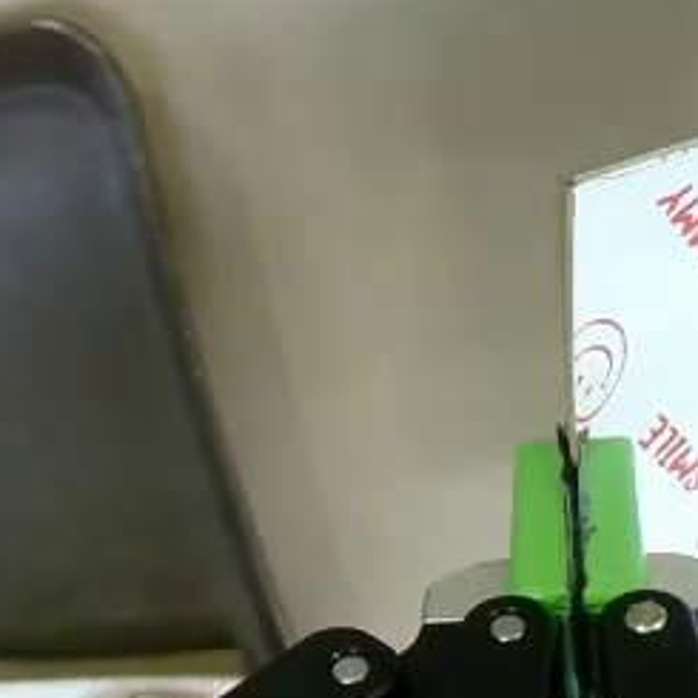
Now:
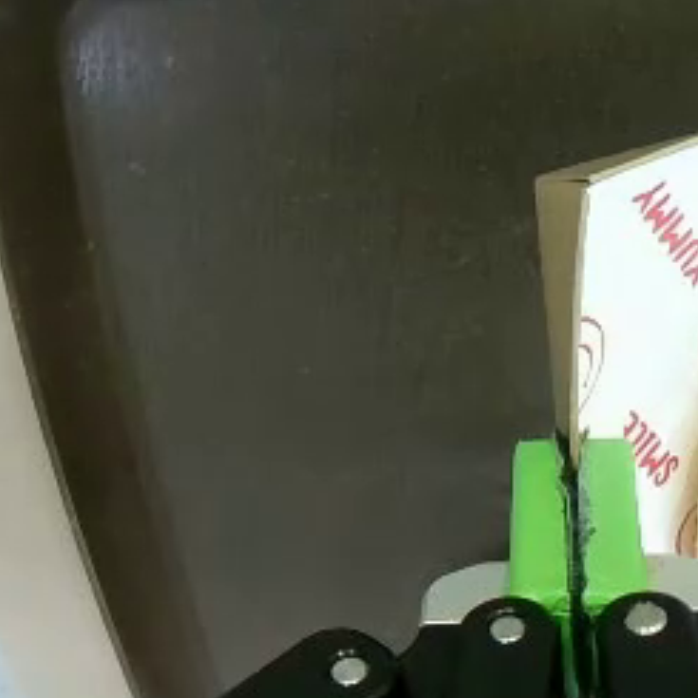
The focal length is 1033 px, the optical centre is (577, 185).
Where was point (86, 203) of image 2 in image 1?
out of view
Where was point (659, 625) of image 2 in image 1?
on the gripper
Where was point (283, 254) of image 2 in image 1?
out of view
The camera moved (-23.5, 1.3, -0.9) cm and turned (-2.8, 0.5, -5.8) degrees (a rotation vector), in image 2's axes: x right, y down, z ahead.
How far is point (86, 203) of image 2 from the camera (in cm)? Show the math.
Same point in image 1: out of view, so can't triangulate
Estimated depth ≈ 29.0 cm
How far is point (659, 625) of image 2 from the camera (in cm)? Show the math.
Same point in image 1: it moves with the camera, so can't triangulate
Estimated depth ≈ 10.5 cm
